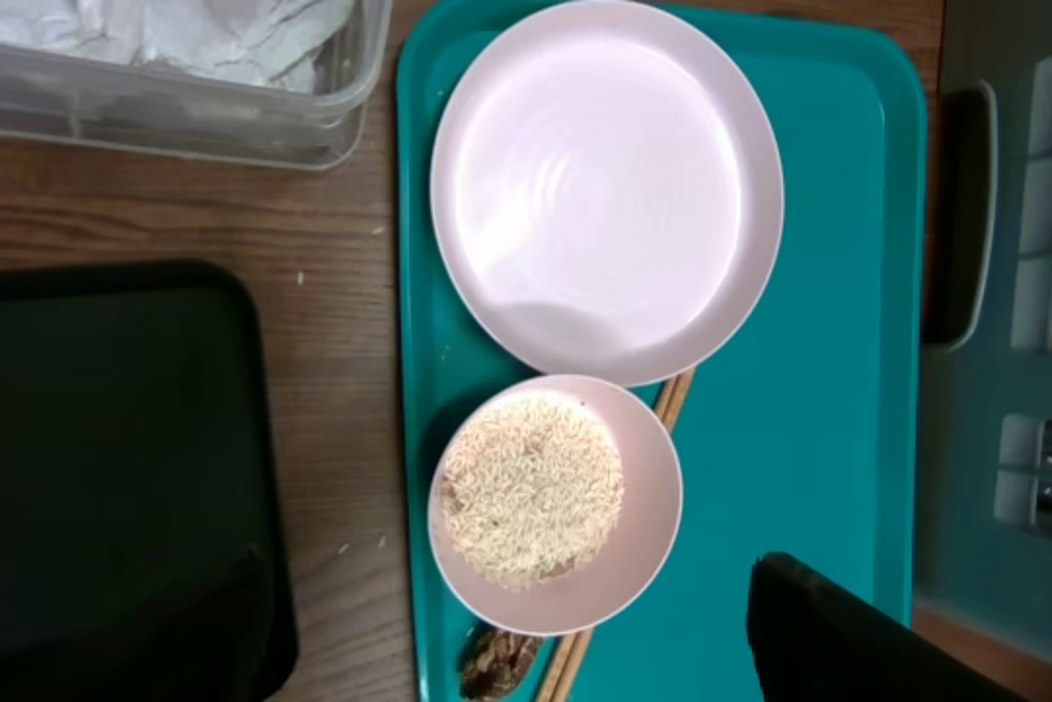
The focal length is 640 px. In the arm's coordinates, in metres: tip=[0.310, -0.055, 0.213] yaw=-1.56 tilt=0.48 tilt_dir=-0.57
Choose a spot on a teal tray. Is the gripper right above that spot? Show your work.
Teal tray: pixel (793, 431)
Spot straight below the gripper: (384, 395)
Gap right in the picture: about 0.237 m
Gap up in the picture: about -0.027 m
Picture right, in the arm's axes = (cos(yaw), sin(yaw)) = (cos(-1.56), sin(-1.56)) = (0.011, -1.000)
Picture up, in the arm's axes = (-sin(yaw), cos(yaw)) = (1.000, 0.011)
Move = gap right * picture right + gap up * picture up = 0.237 * (0.011, -1.000) + (-0.027) * (1.000, 0.011) = (-0.024, -0.237) m
Target = tip + move = (0.310, -0.055) + (-0.024, -0.237) = (0.286, -0.292) m
Length of the move = sqrt((-0.024)^2 + (-0.237)^2) = 0.238 m
Lined up (within 0.02 m)? 0.238 >= 0.02, so no
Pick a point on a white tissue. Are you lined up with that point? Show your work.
White tissue: pixel (226, 39)
Spot straight below the gripper: (384, 395)
Gap right in the picture: about -0.063 m
Gap up in the picture: about 0.146 m
Picture right, in the arm's axes = (cos(yaw), sin(yaw)) = (cos(-1.56), sin(-1.56)) = (0.011, -1.000)
Picture up, in the arm's axes = (-sin(yaw), cos(yaw)) = (1.000, 0.011)
Move = gap right * picture right + gap up * picture up = -0.063 * (0.011, -1.000) + 0.146 * (1.000, 0.011) = (0.145, 0.065) m
Target = tip + move = (0.310, -0.055) + (0.145, 0.065) = (0.455, 0.010) m
Length of the move = sqrt(0.145^2 + 0.065^2) = 0.159 m
Lined up (within 0.02 m)? 0.159 >= 0.02, so no
